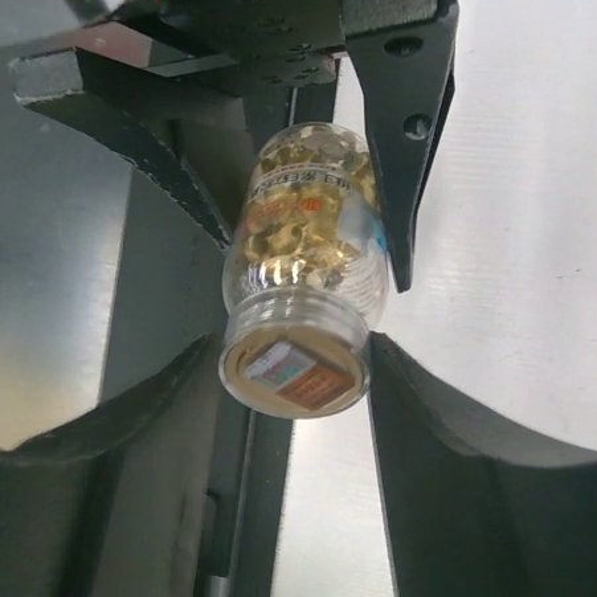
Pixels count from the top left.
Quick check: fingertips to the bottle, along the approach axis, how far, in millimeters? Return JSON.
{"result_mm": 13}

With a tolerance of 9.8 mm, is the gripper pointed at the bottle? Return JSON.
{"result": false}

